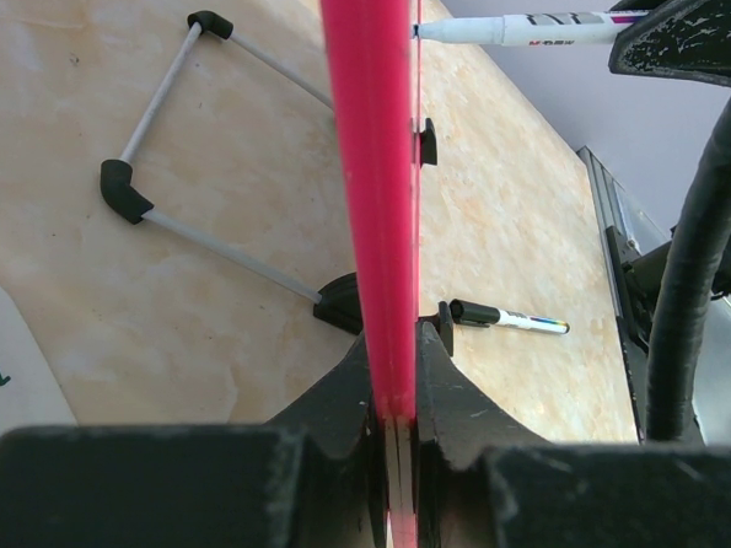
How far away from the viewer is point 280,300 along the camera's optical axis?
0.750ft

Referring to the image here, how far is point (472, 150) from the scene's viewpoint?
48.1 centimetres

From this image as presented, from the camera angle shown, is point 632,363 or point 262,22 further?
point 632,363

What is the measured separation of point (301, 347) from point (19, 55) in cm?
15.3

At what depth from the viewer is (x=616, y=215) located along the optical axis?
2.379 feet

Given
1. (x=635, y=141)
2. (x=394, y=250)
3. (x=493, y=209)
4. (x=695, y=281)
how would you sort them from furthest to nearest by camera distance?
1. (x=635, y=141)
2. (x=493, y=209)
3. (x=695, y=281)
4. (x=394, y=250)

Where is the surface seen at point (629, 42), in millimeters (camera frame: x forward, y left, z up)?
(175, -91, 80)

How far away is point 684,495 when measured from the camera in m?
0.03

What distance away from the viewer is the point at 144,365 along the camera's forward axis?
0.17 meters

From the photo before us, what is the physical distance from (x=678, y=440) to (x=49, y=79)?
23.5 centimetres

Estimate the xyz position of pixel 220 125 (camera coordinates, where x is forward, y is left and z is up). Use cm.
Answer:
(25.8, 6.9, 7.1)

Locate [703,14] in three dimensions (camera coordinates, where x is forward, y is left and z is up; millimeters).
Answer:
(164, -110, 85)

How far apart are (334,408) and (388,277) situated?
31 millimetres

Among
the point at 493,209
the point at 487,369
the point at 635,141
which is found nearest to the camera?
the point at 487,369

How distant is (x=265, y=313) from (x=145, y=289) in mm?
48

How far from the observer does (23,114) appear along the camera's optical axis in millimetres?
191

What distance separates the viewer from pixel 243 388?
0.640ft

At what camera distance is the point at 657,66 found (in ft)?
0.59

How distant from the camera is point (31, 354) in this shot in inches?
6.06

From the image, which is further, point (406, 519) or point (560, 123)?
point (560, 123)

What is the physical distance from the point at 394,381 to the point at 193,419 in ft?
0.38

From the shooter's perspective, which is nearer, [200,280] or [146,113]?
[200,280]

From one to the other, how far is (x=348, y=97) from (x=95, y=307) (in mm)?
150
